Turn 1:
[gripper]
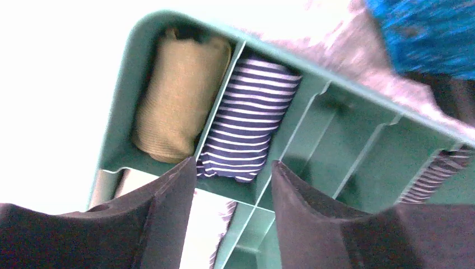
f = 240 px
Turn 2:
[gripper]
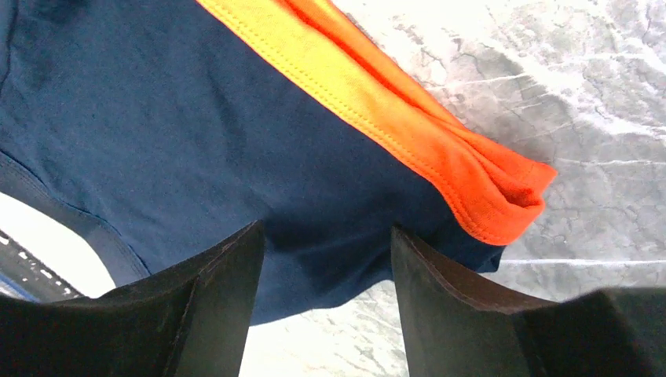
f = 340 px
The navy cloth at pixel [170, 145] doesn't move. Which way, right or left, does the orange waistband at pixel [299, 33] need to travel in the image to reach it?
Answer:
left
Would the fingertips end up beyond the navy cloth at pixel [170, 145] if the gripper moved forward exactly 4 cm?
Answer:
yes
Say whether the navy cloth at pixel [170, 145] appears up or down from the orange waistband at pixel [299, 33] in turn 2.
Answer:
down
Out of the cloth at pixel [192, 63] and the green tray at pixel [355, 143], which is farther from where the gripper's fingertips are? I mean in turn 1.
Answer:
the green tray
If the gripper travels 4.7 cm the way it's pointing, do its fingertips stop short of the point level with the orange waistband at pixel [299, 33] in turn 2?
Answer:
no
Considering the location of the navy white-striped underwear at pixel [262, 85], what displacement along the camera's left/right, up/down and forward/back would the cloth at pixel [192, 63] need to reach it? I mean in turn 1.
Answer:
4.9 cm to the right / 1.1 cm down / 1.9 cm forward
